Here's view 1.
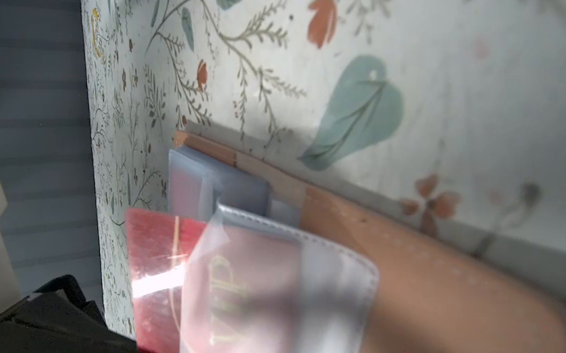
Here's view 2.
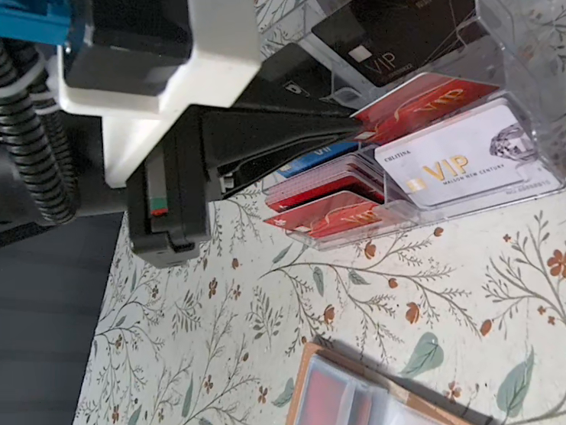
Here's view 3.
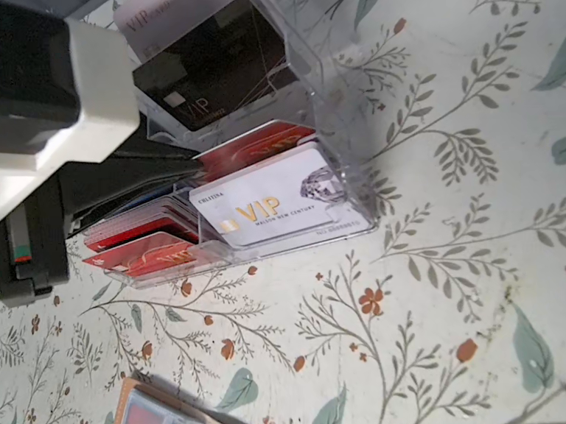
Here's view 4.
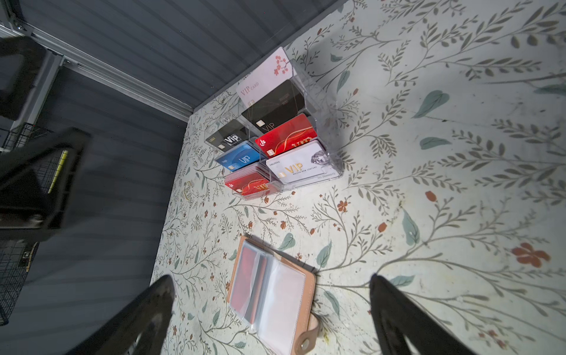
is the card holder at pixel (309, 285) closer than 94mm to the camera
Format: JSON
{"value": false}
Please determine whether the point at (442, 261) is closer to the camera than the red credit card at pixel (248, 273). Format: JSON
{"value": true}
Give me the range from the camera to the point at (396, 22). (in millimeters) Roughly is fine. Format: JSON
{"value_mm": 246}
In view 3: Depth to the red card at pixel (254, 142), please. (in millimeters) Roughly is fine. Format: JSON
{"value_mm": 253}
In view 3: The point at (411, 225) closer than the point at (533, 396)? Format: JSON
{"value": false}
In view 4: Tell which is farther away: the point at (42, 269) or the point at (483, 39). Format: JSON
{"value": "point at (42, 269)"}
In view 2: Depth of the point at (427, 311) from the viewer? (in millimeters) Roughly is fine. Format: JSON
{"value_mm": 292}
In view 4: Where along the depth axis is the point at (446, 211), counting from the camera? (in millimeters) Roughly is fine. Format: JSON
{"value_mm": 171}
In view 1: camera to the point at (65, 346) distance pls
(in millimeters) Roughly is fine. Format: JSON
{"value_mm": 118}
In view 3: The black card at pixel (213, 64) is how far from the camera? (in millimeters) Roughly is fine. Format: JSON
{"value_mm": 255}
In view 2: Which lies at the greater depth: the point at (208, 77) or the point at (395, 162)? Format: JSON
{"value": "point at (395, 162)"}
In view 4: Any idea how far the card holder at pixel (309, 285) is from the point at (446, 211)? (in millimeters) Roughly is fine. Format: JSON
{"value_mm": 155}
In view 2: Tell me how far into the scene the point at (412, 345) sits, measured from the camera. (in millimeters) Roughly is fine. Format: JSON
{"value_mm": 296}
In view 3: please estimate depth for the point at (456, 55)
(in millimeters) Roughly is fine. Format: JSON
{"value_mm": 263}
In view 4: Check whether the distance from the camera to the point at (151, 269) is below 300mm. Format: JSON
{"value": false}
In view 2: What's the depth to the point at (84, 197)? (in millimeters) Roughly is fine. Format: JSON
{"value_mm": 231}
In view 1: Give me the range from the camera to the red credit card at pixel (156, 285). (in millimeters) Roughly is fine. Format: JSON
{"value_mm": 107}
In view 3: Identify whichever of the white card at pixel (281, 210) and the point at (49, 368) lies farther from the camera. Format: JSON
{"value": "point at (49, 368)"}
